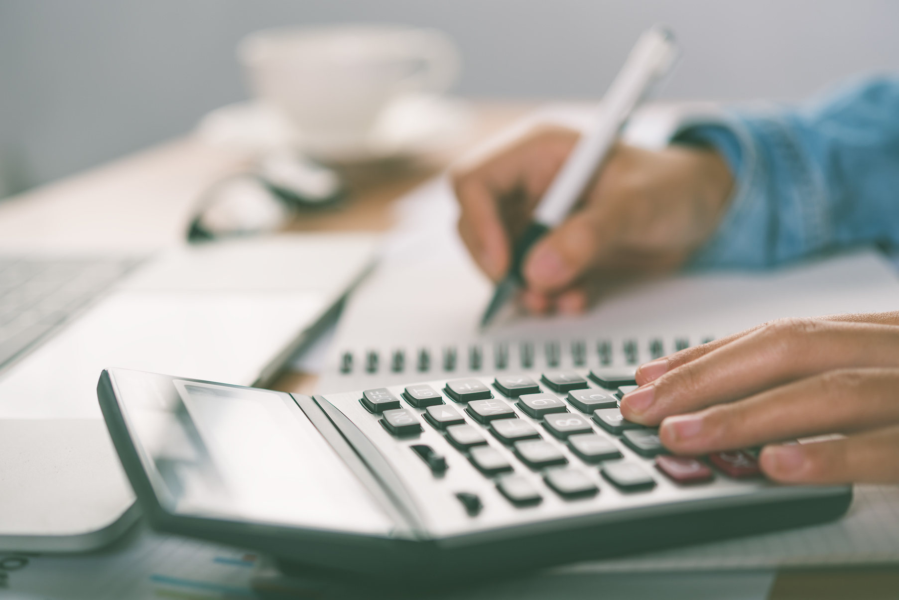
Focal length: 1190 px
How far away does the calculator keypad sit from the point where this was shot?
27.5 centimetres
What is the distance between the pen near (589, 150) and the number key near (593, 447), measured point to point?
18.8 centimetres
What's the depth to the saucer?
63.6 centimetres
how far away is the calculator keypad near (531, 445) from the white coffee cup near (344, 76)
35.6 centimetres
